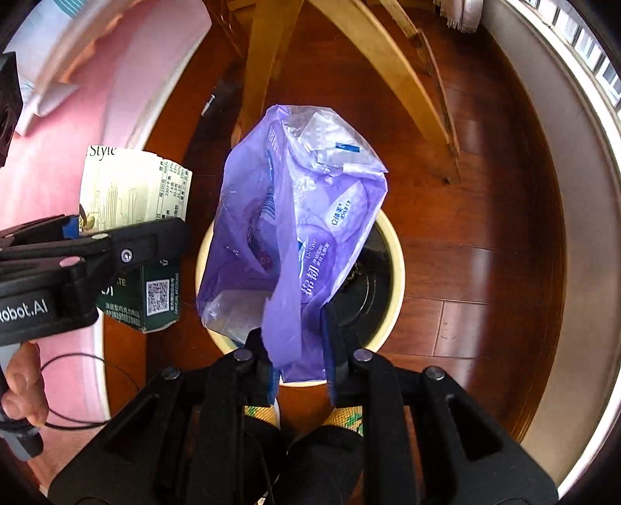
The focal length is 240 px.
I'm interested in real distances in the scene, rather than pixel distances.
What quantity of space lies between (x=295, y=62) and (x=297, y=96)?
0.190 m

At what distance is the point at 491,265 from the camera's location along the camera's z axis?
44.2cm

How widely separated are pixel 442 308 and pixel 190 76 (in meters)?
0.797

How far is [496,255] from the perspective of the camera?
0.440 meters

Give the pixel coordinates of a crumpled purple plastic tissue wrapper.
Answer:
(295,217)

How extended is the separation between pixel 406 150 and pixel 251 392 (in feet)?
2.008

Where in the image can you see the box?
[132, 186]

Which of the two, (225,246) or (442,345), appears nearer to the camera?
(225,246)

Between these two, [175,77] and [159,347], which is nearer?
[175,77]

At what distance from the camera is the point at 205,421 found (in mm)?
46

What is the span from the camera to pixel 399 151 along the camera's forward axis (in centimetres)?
53.6

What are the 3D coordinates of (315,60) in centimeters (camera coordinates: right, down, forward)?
(4.0, -63.7, 64.8)

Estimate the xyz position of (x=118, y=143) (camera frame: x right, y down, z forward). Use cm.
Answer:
(-32.0, -17.6, 29.4)

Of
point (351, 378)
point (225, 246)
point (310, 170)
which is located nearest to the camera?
point (351, 378)

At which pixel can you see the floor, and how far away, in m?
[465,233], 0.473 m

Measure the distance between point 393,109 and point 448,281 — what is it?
0.474 metres

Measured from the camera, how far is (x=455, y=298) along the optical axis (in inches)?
18.10

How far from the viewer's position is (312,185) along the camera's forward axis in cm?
10.8

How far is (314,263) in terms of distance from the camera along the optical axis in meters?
0.111

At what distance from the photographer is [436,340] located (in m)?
0.455
